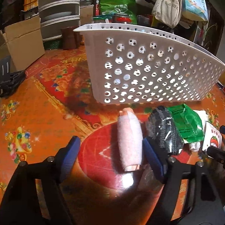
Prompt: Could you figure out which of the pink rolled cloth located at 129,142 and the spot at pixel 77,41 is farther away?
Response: The spot at pixel 77,41

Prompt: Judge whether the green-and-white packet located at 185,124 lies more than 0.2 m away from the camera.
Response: No

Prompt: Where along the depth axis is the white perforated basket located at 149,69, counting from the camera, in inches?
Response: Approximately 4.6 in

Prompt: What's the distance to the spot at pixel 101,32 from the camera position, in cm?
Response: Approximately 7.9 cm

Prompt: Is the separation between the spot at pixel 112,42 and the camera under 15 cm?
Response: Yes

